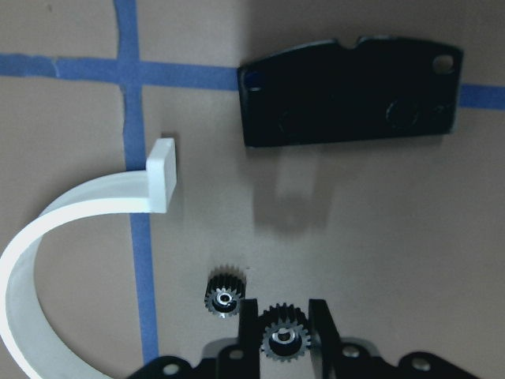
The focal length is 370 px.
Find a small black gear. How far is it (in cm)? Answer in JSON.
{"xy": [286, 335], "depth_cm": 15.0}
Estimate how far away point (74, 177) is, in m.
0.178
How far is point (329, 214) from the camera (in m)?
0.184
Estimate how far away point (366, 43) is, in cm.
14.1
